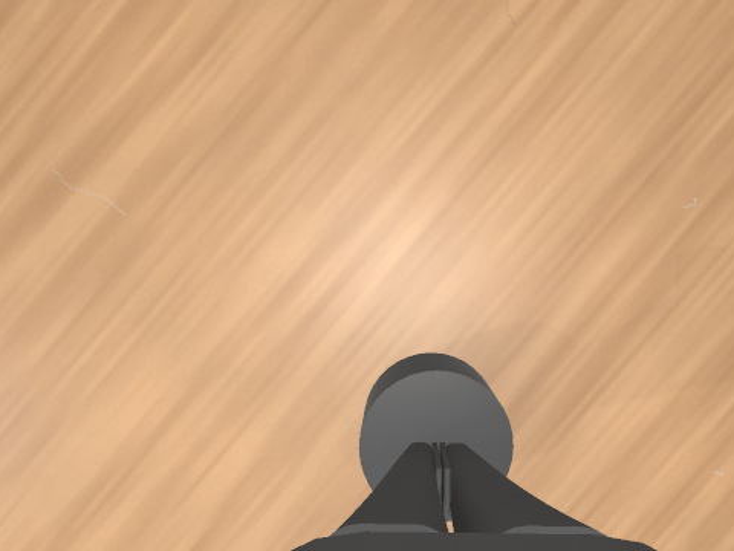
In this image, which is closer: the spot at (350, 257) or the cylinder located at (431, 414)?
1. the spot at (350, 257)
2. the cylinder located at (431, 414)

2

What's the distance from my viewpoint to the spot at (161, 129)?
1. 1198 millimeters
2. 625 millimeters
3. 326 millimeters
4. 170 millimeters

4

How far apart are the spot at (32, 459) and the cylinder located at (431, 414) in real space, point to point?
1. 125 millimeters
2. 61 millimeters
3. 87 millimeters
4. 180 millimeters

1

